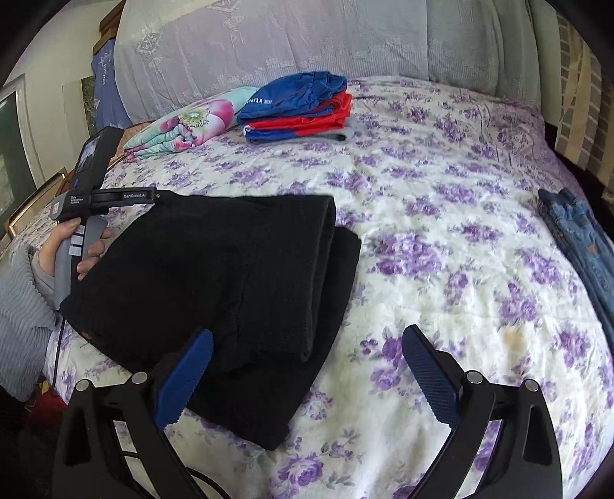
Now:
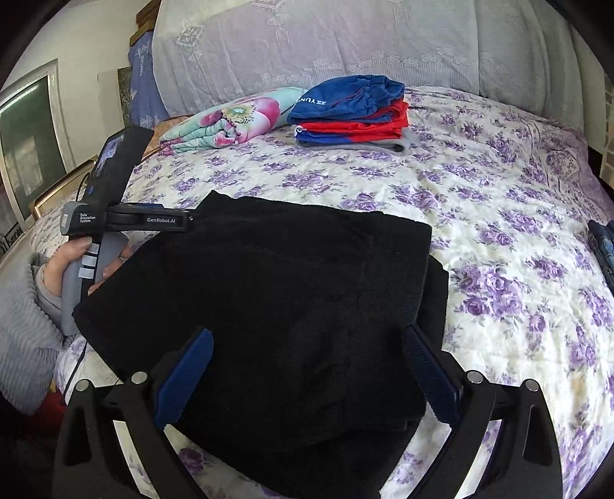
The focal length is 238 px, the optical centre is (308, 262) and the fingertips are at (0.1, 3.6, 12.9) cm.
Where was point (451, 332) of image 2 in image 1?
[361, 289]
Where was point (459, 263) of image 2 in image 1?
[378, 232]
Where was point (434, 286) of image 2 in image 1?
[347, 252]
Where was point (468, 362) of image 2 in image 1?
[376, 314]
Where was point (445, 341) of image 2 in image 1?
[355, 297]
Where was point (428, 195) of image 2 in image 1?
[359, 177]
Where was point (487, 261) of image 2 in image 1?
[407, 229]
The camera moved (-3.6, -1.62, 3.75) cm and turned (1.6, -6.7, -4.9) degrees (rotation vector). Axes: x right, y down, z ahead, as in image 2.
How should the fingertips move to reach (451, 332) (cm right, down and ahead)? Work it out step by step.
Match in image 1: (361, 289)
Lens distortion: too large to triangulate
Depth ~ 12.8 cm
Right of the camera ~ 9.2 cm
Down from the camera ~ 4.6 cm
Offset = (right, down, depth) - fingertips = (9.2, 4.6, 12.8) - (0.1, 3.6, 12.9) = (9.1, 1.0, -0.1) cm
Between the fingers? no
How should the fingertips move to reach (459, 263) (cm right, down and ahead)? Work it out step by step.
Match in image 1: (378, 232)
Lens distortion: too large to triangulate
Depth ~ 17.3 cm
Right of the camera ~ 12.9 cm
Down from the camera ~ 0.1 cm
Offset = (right, down, depth) - fingertips = (12.9, 0.1, 17.3) - (0.1, 3.6, 12.9) = (12.8, -3.5, 4.4) cm
Between the fingers? no
